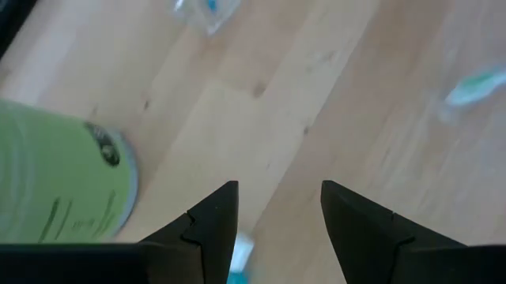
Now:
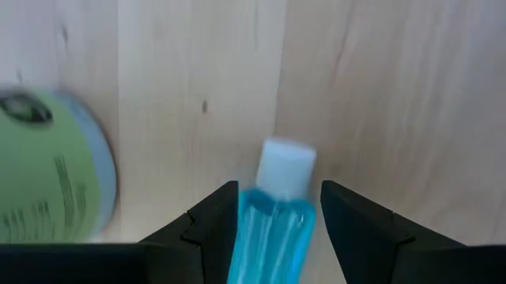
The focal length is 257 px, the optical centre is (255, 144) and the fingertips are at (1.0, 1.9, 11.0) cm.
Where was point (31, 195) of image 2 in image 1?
[90, 213]
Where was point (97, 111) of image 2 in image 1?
[143, 162]
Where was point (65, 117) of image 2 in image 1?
[124, 164]
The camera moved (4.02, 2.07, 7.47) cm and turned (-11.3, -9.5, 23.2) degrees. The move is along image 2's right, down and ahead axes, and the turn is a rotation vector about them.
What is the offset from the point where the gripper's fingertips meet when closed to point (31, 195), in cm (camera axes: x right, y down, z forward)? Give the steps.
Match in image 1: (90, 213)
Lens distortion: small
With the camera's turn undone = (90, 213) rotated by (11.3, 9.5, -23.2) degrees = (175, 203)
Disparity in x = 175 - 31 = 144 px
Pixels from centre = 175 - 255 = -80 px
Depth = (focal length × move right - pixels from centre × move ahead) / disparity = (257 × 4.02 - (-80) × 7.47) / 144 = (1033.14 - (-597.6)) / 144 = 1630.74 / 144 = 11.3 cm
Right of the camera ≈ -10.0 cm
Down from the camera ≈ 2.3 cm
Offset = (right, down, depth) - fingertips = (-10.0, 2.3, 11.3) - (1.0, 1.9, 11.0) = (-11.0, 0.4, 0.3) cm
Between the fingers? no
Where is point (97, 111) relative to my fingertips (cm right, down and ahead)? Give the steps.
Match in image 1: (143, 162)
Lens distortion: small
With the camera's turn undone = (143, 162) rotated by (11.3, 9.5, -23.2) degrees = (196, 145)
Disparity in x = 196 - 97 = 99 px
Pixels from centre = 196 - 255 = -59 px
Depth = (focal length × move right - pixels from centre × move ahead) / disparity = (257 × 4.02 - (-59) × 7.47) / 99 = (1033.14 - (-440.73)) / 99 = 1473.87 / 99 = 14.9 cm
Right of the camera = (x - centre x) × depth / focal length = (97 - 255) × 14.9 / 257 = -9.2 cm
Down from the camera = (y - centre y) × depth / focal length = (111 - 144) × 14.9 / 257 = -1.9 cm
Offset = (right, down, depth) - fingertips = (-9.2, -1.9, 14.9) - (1.0, 1.9, 11.0) = (-10.2, -3.8, 3.9) cm
Between the fingers? no
